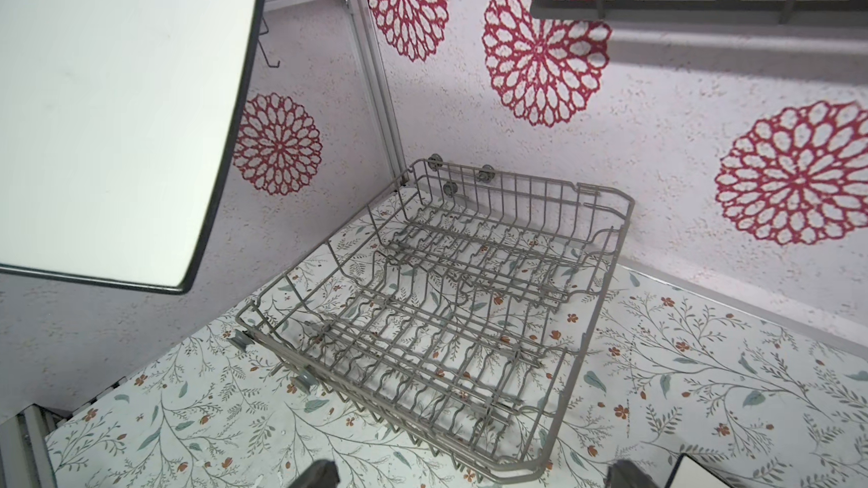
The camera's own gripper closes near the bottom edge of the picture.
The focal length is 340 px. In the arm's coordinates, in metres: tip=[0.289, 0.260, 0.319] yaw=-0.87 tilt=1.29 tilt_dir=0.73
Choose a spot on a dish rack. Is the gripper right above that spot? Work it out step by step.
Dish rack: at (442, 323)
Spot straight below the gripper: below the picture
Offset right in the picture: about -0.080 m
Offset up in the picture: about 0.318 m
Picture right, in the arm's axes = (cos(yaw), sin(yaw)) = (cos(-0.87), sin(-0.87)) = (0.645, -0.764)
Picture up, in the arm's axes = (-sin(yaw), cos(yaw)) = (0.764, 0.645)
Move = offset right * picture right + offset up * picture up = -0.080 * (0.645, -0.764) + 0.318 * (0.764, 0.645) = (0.191, 0.266) m
Target = tip + move = (0.289, 0.260) + (0.191, 0.266) = (0.480, 0.526) m
Length of the move = sqrt(0.191^2 + 0.266^2) = 0.327 m
Lined up (within 0.02 m)? 0.327 >= 0.02, so no
